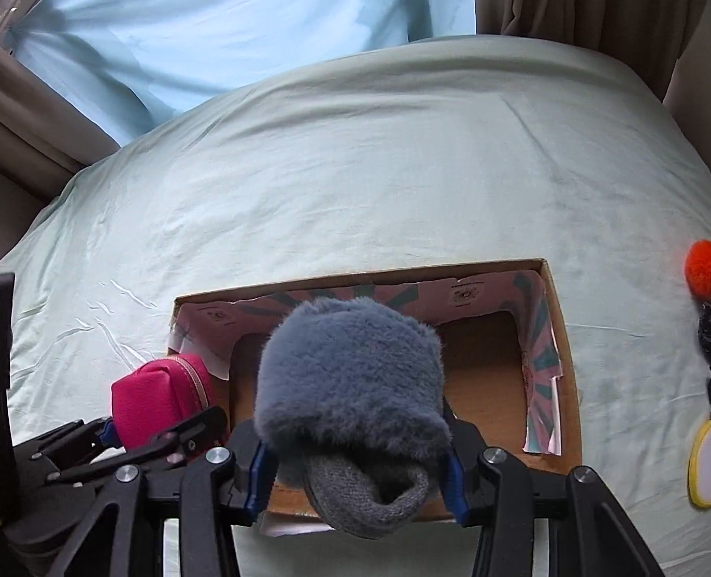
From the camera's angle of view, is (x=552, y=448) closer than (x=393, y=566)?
Yes

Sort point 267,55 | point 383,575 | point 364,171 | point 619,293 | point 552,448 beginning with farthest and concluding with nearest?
point 267,55 → point 364,171 → point 619,293 → point 383,575 → point 552,448

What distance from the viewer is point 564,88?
1.175 ft

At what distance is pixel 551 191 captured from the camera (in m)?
0.305

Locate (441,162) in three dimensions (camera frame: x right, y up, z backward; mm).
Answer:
(103, 152, -352)

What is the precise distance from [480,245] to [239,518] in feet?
1.000

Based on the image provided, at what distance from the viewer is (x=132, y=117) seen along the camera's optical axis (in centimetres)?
72.9

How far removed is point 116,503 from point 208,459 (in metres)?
0.031

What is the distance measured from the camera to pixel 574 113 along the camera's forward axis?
1.111 feet

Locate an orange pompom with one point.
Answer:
(706, 268)

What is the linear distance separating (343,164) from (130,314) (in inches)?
14.52

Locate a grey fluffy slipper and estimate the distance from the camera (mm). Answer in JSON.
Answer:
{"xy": [353, 369], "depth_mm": 85}

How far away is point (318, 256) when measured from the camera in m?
0.341

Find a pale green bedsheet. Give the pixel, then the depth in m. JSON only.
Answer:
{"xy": [353, 167], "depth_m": 0.378}

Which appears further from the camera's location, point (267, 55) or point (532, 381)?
point (267, 55)

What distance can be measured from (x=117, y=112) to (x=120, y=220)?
567 millimetres

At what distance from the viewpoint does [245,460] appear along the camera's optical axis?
0.074 m

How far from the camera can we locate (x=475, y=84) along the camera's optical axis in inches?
15.43

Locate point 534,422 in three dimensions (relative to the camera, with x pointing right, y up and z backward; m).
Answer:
(0.142, -0.103, -0.206)

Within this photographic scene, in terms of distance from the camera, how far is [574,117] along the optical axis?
1.103ft
